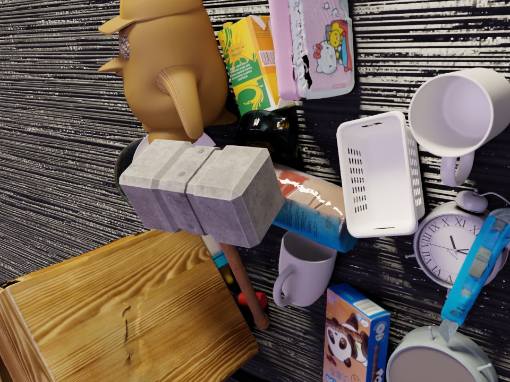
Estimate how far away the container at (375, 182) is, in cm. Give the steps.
Edge pixels: (375, 114), (389, 236)
Real size ≈ 13.5 cm
Size in the image = √((389 - 375)² + (236 - 114)²) = 123 px
Focal length ≈ 490 px
Distance from the camera = focal length · real size / size in the image = 490 · 13.5 / 123 = 53.8 cm
